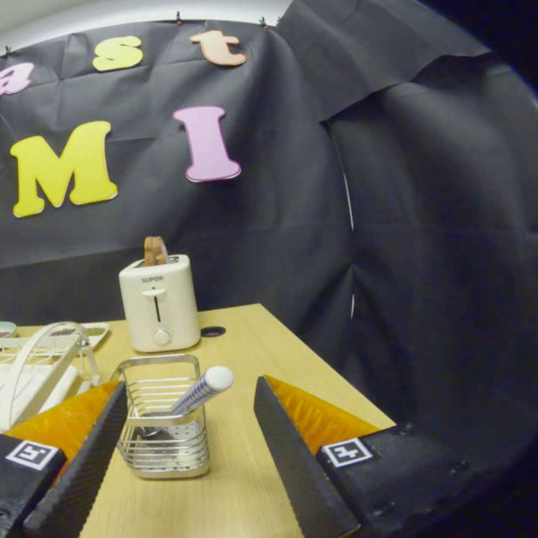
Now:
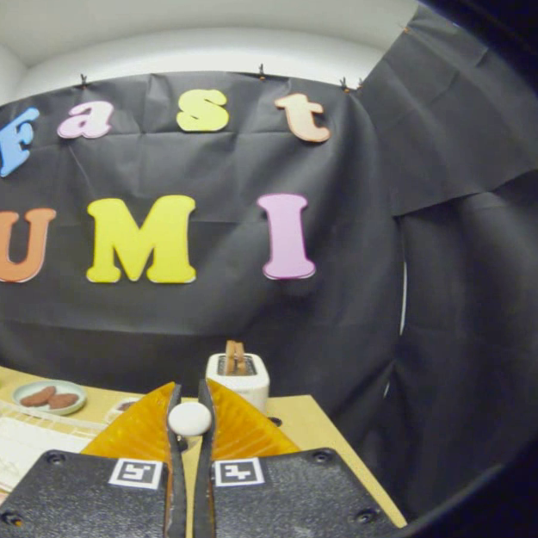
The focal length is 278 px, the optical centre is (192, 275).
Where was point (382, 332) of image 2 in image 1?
[331, 232]
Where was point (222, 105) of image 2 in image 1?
[137, 46]
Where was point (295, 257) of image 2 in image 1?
[218, 159]
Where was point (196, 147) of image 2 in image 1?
[112, 82]
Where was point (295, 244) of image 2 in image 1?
[216, 147]
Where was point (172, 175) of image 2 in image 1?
[89, 107]
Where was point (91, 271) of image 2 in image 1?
[17, 207]
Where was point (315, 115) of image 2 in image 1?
[231, 45]
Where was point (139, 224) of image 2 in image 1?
[59, 153]
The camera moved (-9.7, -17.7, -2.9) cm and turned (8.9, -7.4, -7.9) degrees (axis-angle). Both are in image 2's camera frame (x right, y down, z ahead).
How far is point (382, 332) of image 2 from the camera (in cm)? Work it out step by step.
In image 1: (331, 232)
Lens distortion: too large to triangulate
Estimated depth ≈ 76.3 cm
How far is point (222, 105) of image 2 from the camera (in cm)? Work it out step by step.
In image 1: (137, 46)
Lens distortion: too large to triangulate
Estimated depth ≈ 85.7 cm
